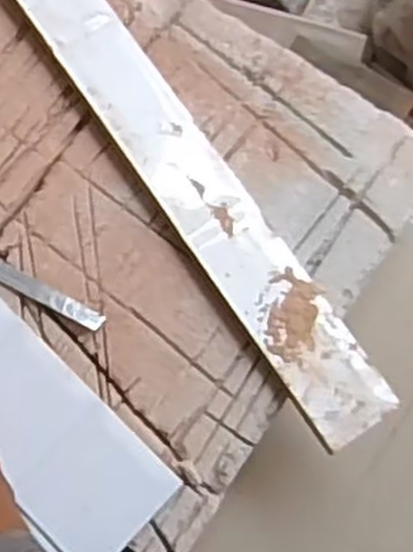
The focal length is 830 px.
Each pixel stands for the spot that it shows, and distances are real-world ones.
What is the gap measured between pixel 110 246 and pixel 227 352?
94 mm

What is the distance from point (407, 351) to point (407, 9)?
255 millimetres

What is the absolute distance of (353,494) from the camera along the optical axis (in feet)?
1.767

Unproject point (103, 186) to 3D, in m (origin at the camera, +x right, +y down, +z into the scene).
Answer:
(-0.063, -0.055, 0.503)

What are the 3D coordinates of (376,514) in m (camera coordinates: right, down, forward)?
(0.106, 0.150, 0.536)

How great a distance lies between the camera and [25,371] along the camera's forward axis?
0.460m

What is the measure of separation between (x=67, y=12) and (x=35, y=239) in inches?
5.87

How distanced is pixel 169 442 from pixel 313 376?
8.9 cm

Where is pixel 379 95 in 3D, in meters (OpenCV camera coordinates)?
(0.132, -0.140, 0.642)

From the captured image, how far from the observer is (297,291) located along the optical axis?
0.485 metres

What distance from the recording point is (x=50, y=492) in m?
0.449

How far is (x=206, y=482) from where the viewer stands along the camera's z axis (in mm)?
464

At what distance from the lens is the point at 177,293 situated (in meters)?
0.489

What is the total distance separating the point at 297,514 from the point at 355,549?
4.0 centimetres

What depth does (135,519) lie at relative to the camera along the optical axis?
44.9 cm

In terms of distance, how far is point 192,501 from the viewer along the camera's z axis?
461 millimetres

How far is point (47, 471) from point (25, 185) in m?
0.173

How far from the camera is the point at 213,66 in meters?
0.529
